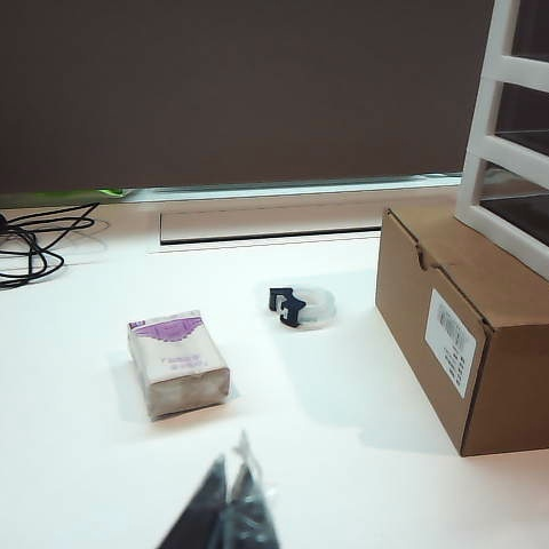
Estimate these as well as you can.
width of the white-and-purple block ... 5.2 centimetres
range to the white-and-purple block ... 32.6 centimetres
